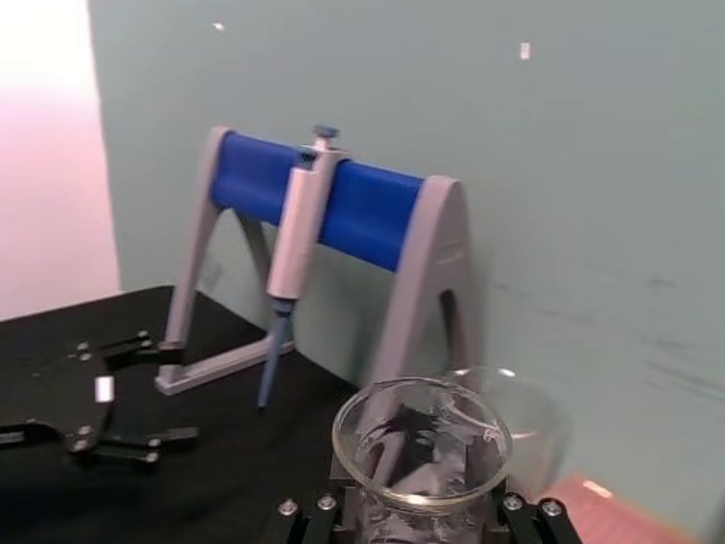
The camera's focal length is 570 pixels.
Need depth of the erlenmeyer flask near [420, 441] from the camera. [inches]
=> It's 6.6 in away.
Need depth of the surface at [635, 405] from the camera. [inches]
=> It's 15.9 in away.
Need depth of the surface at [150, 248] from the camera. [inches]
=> It's 38.6 in away.
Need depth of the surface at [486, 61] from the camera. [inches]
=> It's 17.2 in away.
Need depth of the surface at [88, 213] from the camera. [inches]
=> It's 41.3 in away.
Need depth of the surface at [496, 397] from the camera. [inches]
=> It's 17.7 in away.
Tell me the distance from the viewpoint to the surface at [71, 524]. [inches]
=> 17.0 in, roughly.
